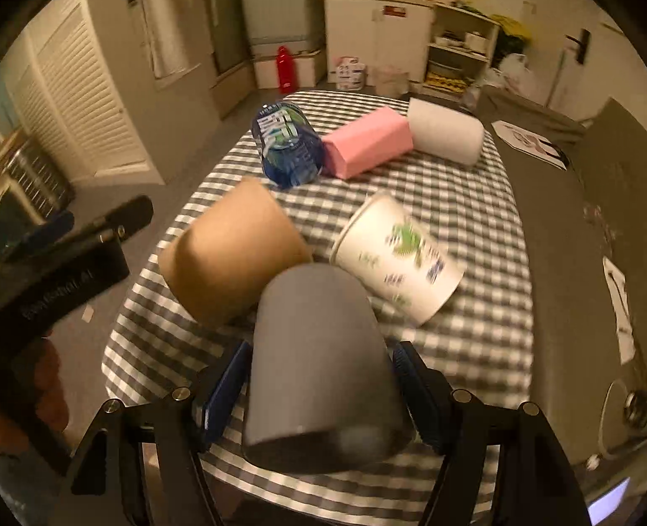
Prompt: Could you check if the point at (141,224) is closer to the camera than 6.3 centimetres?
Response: Nope.

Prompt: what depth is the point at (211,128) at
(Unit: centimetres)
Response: The point at (211,128) sits about 133.9 centimetres away.

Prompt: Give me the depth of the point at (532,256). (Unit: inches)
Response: Estimated at 18.2 inches.

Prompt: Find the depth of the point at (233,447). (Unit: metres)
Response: I'd say 0.142 metres.

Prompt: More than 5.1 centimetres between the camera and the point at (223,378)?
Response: Yep.

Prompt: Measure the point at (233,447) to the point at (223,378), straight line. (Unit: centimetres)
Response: ~11.4 centimetres

